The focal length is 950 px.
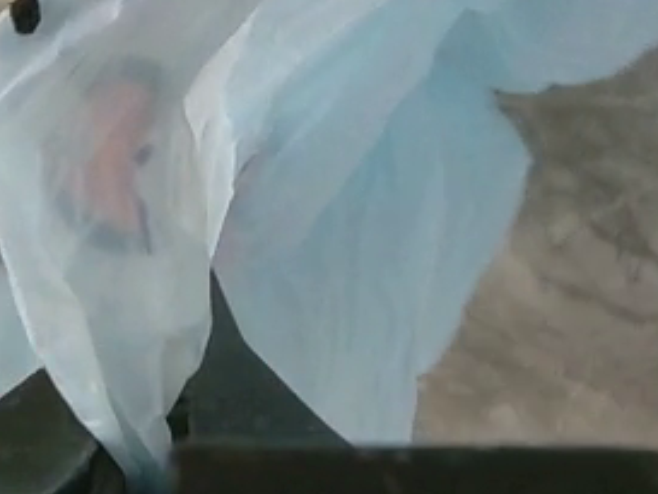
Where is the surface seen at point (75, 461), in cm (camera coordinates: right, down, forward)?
(-1.9, 1.6, 7.1)

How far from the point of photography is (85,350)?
0.094m

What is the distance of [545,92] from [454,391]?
100mm

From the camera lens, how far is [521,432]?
0.295m

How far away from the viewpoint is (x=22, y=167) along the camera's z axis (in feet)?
0.295

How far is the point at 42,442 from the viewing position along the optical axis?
0.249 ft

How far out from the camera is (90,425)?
0.266ft

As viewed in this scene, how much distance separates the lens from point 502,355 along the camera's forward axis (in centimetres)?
29.2

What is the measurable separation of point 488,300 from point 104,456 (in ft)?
0.731

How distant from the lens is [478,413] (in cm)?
30.4

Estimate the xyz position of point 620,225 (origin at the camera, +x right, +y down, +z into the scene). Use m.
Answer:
(0.075, -0.006, 0.256)

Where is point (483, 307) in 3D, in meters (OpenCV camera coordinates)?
(0.045, 0.017, 0.291)

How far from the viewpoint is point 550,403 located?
0.286 meters

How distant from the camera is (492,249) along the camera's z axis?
0.279 metres
